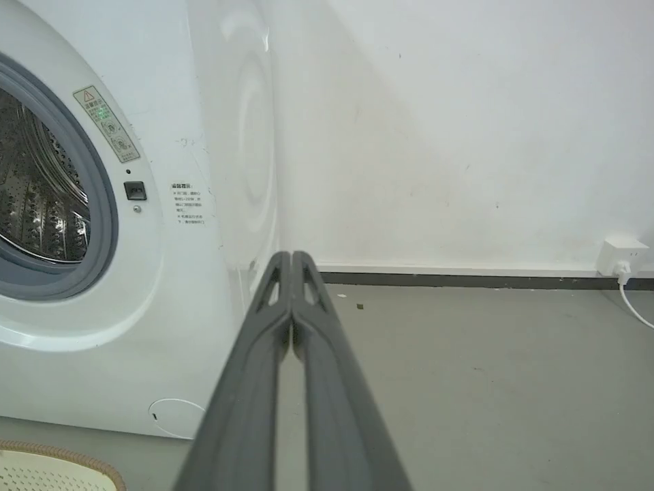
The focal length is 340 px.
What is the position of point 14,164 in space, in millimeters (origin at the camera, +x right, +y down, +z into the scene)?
(-595, -157, 557)

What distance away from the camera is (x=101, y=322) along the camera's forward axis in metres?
0.455

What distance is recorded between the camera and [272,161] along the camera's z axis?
2.525ft

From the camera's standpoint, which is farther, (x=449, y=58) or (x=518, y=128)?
(x=518, y=128)

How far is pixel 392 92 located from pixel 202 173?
59.6 cm

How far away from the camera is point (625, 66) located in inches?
29.95

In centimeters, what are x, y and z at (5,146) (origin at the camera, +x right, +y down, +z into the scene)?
(-58.9, -18.2, 53.0)

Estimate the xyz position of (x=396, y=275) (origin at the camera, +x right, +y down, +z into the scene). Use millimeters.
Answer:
(200, 86, 1005)

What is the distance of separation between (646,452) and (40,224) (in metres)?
1.212

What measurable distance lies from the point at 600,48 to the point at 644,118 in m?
0.204

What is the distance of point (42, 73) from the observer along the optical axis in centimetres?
29.7

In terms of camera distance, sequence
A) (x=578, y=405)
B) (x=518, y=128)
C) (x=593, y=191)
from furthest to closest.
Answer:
1. (x=593, y=191)
2. (x=518, y=128)
3. (x=578, y=405)

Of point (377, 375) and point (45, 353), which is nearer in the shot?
point (45, 353)

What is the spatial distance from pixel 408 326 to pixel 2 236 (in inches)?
34.54

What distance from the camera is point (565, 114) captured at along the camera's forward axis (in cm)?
80.9

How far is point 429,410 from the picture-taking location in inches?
26.95

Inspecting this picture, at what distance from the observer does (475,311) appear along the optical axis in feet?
3.096

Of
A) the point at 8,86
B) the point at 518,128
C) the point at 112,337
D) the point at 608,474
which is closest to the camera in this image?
the point at 8,86

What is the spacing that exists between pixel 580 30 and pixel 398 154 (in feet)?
1.423

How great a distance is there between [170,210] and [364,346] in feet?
1.993

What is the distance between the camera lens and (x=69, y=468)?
40.9cm

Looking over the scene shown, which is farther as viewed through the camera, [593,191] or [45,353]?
[593,191]

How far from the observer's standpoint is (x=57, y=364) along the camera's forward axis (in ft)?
1.561
